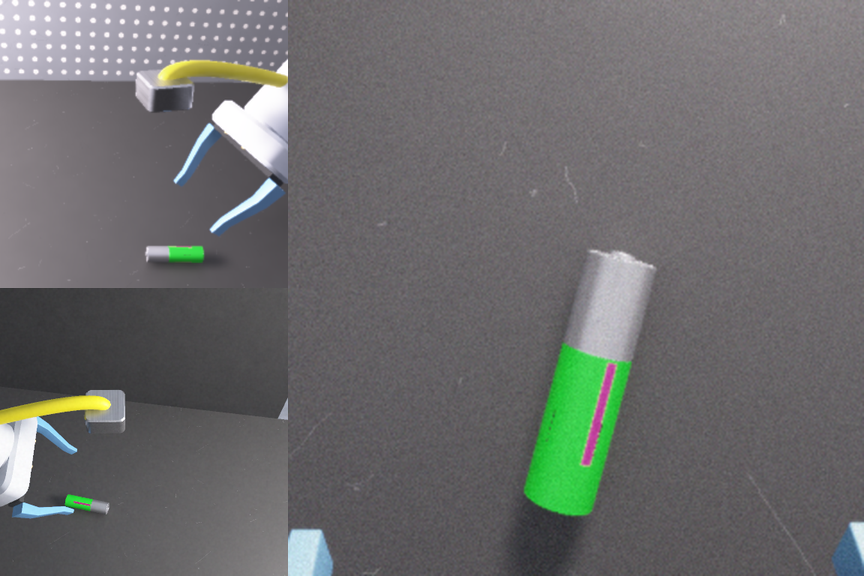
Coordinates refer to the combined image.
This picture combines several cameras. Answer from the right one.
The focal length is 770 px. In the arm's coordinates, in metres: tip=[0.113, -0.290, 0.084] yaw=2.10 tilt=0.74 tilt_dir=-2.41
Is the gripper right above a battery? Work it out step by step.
Battery: pixel (589, 381)
Spot straight below the gripper: (611, 437)
Offset right in the picture ~ -0.005 m
Offset up in the picture ~ 0.016 m
Picture right, in the arm's axes = (cos(yaw), sin(yaw)) = (cos(2.10), sin(2.10)) = (-0.505, 0.863)
Picture up, in the arm's axes = (-sin(yaw), cos(yaw)) = (-0.863, -0.505)
Move = offset right * picture right + offset up * picture up = -0.005 * (-0.505, 0.863) + 0.016 * (-0.863, -0.505) = (-0.011, -0.012) m
New position = tip + move = (0.113, -0.290) + (-0.011, -0.012) = (0.102, -0.302) m
Distance to move = sqrt((-0.011)**2 + (-0.012)**2) = 0.016 m
Lined up (within 0.02 m)? 0.016 < 0.02, so yes
